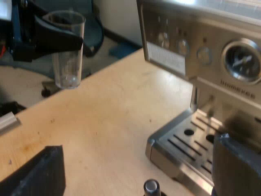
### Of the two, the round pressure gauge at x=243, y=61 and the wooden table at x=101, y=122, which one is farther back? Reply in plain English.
Seen from the camera, of the round pressure gauge at x=243, y=61 and the wooden table at x=101, y=122 the further one is the wooden table.

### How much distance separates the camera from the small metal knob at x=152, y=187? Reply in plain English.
The depth of the small metal knob at x=152, y=187 is 38.1 cm.

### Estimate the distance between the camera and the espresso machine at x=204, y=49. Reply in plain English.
From the viewpoint of this photo, the espresso machine at x=204, y=49 is 25.3 cm away.

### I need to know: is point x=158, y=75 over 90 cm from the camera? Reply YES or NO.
NO.

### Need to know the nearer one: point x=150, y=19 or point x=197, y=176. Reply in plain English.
Between point x=197, y=176 and point x=150, y=19, the nearer to the camera turns out to be point x=150, y=19.

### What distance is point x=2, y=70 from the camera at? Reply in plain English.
In this image, the depth of point x=2, y=70 is roughly 243.5 cm.

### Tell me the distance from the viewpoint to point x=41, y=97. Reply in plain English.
The z-distance from the camera to point x=41, y=97 is 199.9 cm.

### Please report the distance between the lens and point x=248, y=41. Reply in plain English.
The distance between the lens and point x=248, y=41 is 20.8 cm.

